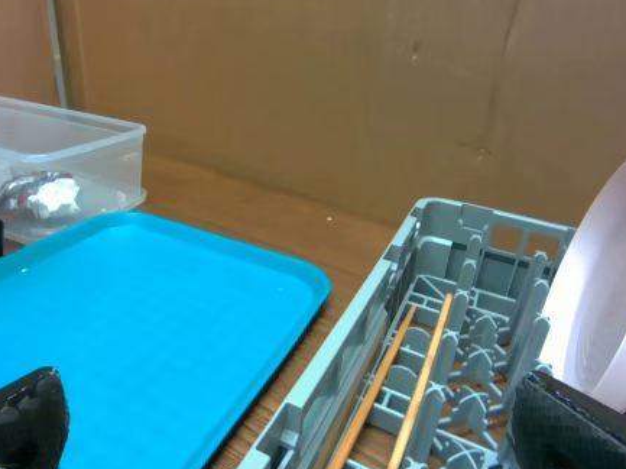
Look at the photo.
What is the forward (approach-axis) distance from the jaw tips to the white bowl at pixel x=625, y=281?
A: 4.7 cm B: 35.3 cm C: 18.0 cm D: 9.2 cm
C
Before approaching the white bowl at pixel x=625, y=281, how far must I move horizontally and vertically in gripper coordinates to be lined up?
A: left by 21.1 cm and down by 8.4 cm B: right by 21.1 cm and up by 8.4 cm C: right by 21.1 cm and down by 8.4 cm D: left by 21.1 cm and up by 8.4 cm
C
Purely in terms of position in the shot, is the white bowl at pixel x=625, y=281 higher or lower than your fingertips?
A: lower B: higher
B
